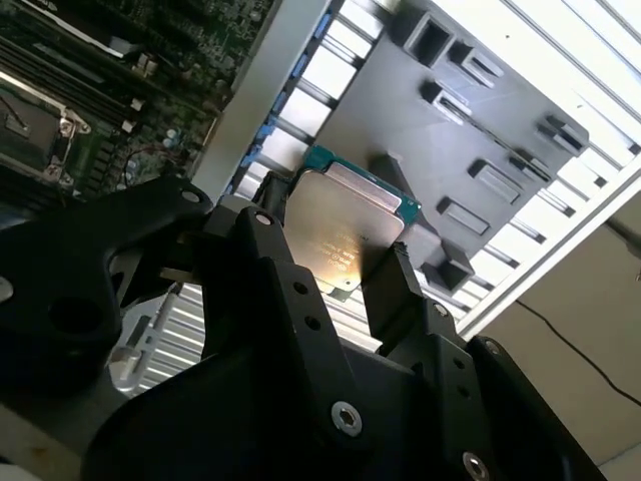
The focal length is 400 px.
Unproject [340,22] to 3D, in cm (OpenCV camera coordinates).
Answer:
(1.6, -17.5, 31.7)

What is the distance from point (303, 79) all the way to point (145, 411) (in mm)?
326

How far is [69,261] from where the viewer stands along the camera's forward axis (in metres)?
0.069

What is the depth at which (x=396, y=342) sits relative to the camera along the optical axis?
0.121m

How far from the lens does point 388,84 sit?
33.9cm

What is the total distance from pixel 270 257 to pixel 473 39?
321 mm

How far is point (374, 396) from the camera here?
7.8 cm

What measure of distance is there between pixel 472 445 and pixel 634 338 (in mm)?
2162

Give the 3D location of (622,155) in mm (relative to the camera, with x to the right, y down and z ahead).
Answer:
(298, -83, 386)

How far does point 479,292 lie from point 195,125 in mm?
365

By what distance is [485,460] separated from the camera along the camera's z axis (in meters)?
0.068

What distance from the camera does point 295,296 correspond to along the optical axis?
0.083 m

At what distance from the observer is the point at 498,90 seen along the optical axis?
1.125 ft

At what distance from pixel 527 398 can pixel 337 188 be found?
8.0 centimetres

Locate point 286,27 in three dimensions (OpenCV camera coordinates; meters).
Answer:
(-0.014, -0.089, 0.166)

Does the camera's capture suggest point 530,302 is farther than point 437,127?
Yes

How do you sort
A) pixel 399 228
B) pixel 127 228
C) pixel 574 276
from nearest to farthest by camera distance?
1. pixel 127 228
2. pixel 399 228
3. pixel 574 276

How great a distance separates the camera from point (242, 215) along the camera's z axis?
0.110 meters

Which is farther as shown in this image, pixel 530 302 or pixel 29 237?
pixel 530 302

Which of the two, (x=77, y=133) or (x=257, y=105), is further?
(x=77, y=133)

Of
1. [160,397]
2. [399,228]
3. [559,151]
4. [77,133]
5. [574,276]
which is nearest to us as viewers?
[160,397]

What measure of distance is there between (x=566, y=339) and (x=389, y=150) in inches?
68.90

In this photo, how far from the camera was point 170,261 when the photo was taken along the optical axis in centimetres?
10.0
